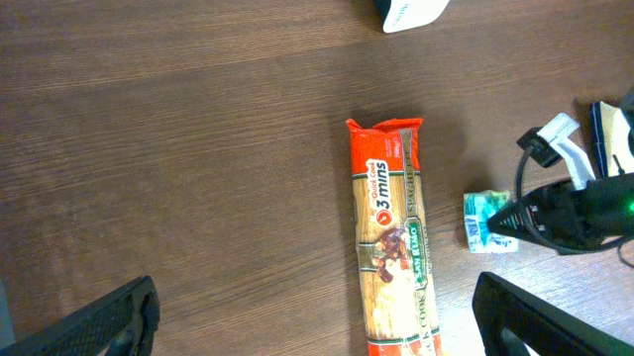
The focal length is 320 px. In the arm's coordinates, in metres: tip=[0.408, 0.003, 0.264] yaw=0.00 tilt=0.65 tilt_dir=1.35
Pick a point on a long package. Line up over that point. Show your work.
Long package: pixel (392, 246)
Where the gripper would land: (274, 250)
Error right in the image ≈ 0.126 m
Error up in the image ≈ 0.006 m
Image right, in the arm's axes = (cos(yaw), sin(yaw)) = (cos(0.00), sin(0.00)) = (1.000, 0.000)
Image up, in the arm's axes = (-sin(yaw), cos(yaw)) = (0.000, 1.000)
Move = error right · image right + error up · image up = 0.126 · (1.000, 0.000) + 0.006 · (0.000, 1.000) = (0.126, 0.006) m
Goal = tip + move = (0.408, 0.003) + (0.126, 0.006) = (0.534, 0.009) m
Distance to move = √(0.126² + 0.006²) = 0.126 m
Lined up before moving (within 0.02 m)? 0.126 ≥ 0.02, so no
